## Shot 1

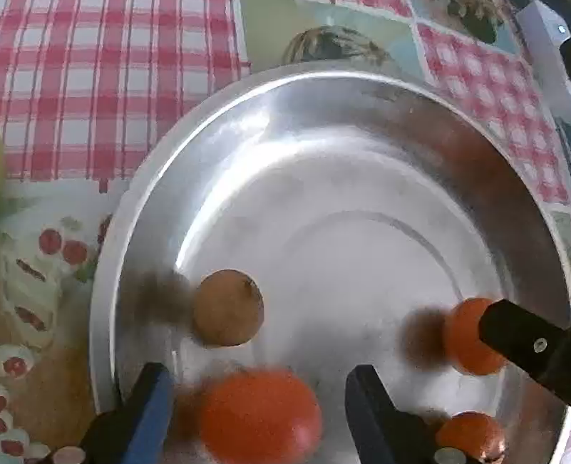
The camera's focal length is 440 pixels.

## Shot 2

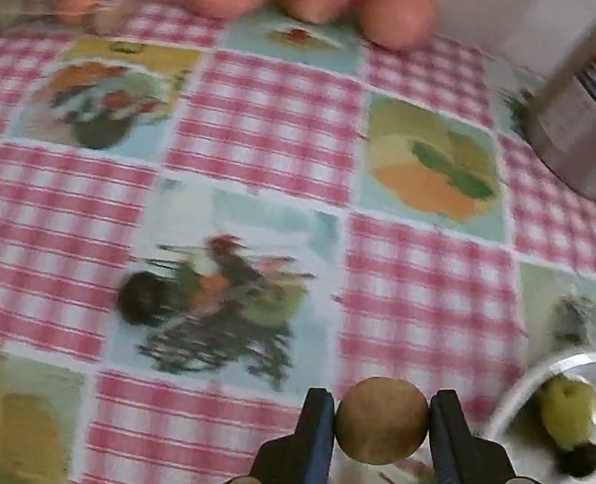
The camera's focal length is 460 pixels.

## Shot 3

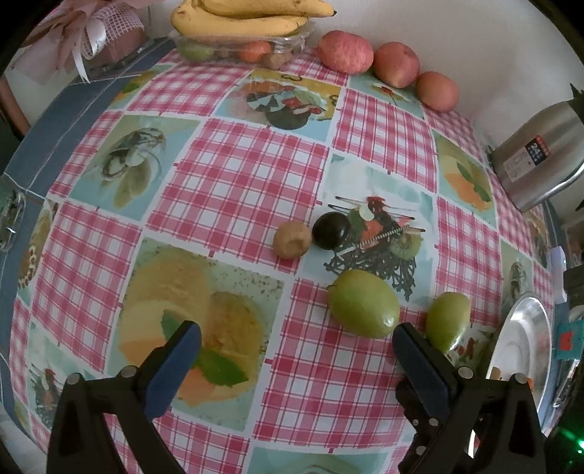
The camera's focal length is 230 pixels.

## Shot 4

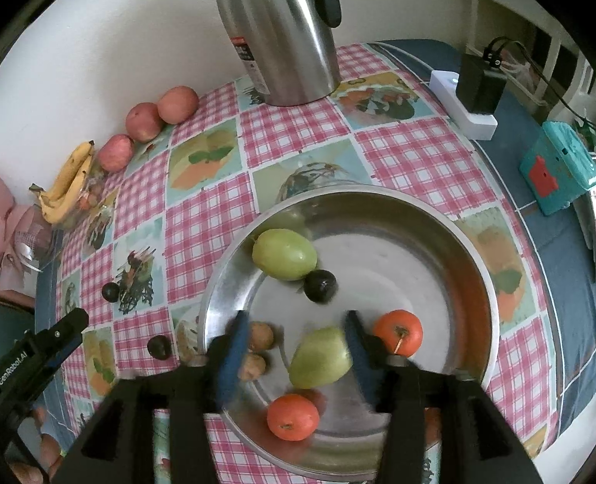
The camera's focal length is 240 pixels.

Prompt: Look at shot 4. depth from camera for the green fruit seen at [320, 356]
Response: ~14.3 centimeters

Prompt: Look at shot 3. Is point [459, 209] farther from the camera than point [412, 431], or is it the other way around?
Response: point [459, 209]

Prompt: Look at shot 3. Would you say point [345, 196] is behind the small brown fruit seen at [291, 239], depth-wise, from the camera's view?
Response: yes

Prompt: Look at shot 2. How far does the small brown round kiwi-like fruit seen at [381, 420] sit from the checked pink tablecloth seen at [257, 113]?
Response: ~25.3 centimeters

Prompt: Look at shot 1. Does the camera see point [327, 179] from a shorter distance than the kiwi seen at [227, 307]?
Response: no

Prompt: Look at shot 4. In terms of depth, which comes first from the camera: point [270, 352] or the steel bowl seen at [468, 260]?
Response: the steel bowl seen at [468, 260]

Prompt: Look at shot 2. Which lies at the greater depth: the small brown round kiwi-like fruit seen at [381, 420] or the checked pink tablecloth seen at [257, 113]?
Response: the checked pink tablecloth

